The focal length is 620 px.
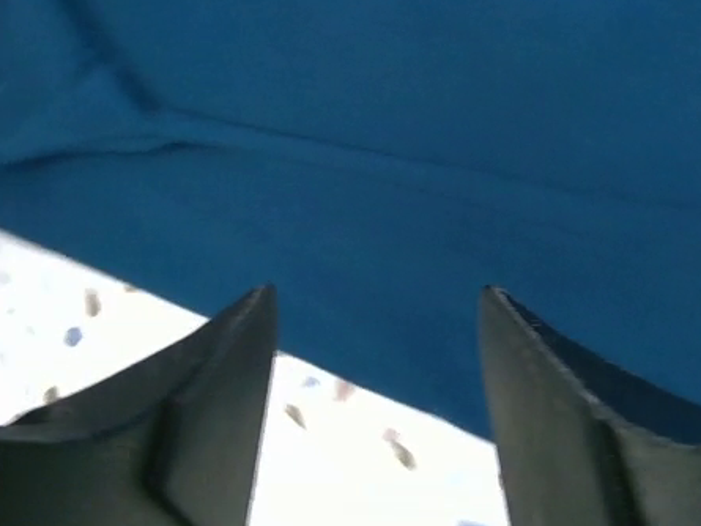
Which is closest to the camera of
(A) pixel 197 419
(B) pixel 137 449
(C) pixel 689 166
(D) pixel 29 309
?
(B) pixel 137 449

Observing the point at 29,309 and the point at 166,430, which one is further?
the point at 29,309

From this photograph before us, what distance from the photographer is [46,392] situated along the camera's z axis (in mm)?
395

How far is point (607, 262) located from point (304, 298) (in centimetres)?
14.8

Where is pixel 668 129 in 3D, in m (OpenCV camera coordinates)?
(0.135, -0.056, 0.253)

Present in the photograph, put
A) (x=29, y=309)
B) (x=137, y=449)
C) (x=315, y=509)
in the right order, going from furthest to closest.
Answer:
(x=29, y=309) → (x=315, y=509) → (x=137, y=449)

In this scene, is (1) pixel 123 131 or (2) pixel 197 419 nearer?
(2) pixel 197 419

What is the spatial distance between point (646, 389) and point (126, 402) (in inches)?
2.78

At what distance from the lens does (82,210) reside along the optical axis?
0.370 metres

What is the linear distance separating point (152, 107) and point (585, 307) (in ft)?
0.822

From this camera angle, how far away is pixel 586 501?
75mm

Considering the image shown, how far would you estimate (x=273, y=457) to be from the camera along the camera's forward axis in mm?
340

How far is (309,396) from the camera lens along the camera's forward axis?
32.9 centimetres

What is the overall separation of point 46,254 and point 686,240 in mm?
353

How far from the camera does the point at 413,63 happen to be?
0.953ft

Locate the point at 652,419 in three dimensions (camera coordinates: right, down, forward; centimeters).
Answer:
(3.5, 1.8, 7.2)

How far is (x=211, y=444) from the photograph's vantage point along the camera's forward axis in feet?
0.319

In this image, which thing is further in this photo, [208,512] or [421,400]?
[421,400]

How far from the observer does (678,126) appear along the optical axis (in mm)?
251

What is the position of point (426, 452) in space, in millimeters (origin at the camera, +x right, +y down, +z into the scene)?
(37, 93, 308)

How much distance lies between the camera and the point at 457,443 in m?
0.302

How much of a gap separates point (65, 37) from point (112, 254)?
0.130 m

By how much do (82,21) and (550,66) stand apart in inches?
10.40
